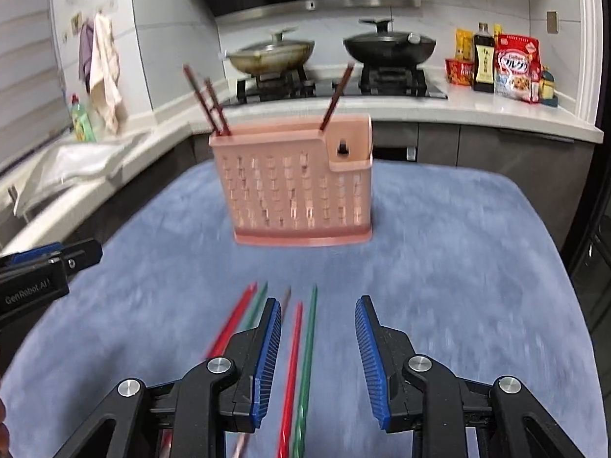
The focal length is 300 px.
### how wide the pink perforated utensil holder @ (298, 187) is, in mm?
Somewhere near 182 millimeters.

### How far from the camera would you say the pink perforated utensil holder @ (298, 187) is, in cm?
It's 34.7 centimeters away.

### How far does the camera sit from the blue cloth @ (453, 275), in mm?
The blue cloth @ (453, 275) sits about 324 millimeters away.

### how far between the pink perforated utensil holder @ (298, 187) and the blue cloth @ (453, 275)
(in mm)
They're about 207 millimeters apart.

